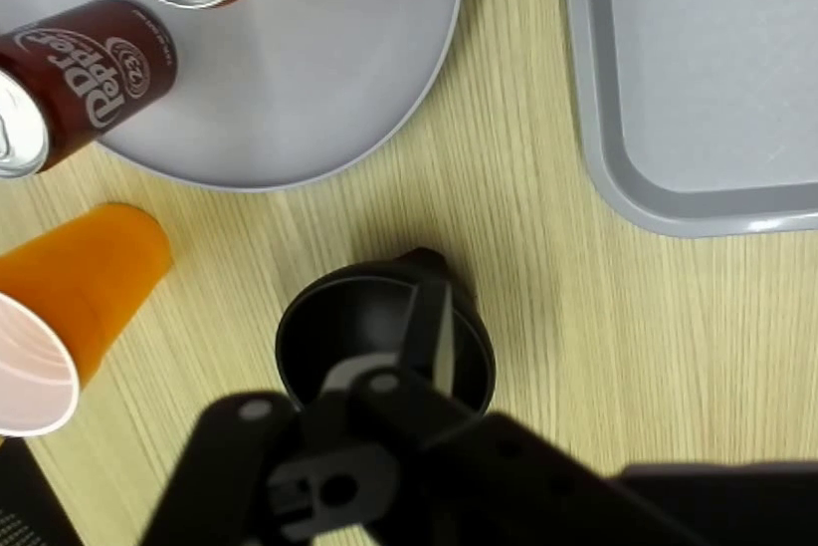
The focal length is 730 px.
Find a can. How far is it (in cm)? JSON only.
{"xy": [41, 87], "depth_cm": 29.6}
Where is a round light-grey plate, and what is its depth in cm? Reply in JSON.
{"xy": [310, 60], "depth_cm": 38.1}
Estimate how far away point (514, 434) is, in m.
0.096
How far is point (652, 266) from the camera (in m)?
0.415
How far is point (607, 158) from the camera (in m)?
0.372
